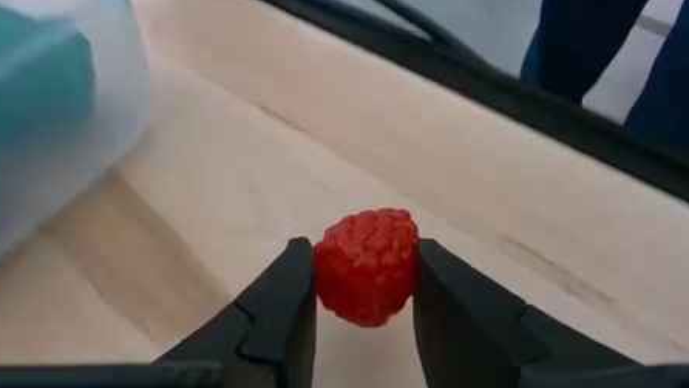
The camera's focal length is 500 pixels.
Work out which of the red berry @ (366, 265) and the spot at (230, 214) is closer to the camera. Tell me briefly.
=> The red berry @ (366, 265), it seems.
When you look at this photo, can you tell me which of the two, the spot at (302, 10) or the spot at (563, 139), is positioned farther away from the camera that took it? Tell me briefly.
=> The spot at (302, 10), I'd say.
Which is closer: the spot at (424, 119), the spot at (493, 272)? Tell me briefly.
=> The nearer one is the spot at (493, 272).
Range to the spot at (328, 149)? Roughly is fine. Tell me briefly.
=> The depth is 0.17 m.
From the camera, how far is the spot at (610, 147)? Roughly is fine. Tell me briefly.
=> Close to 0.17 m.
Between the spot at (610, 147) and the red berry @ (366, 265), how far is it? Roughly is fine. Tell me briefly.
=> Straight line: 0.12 m.
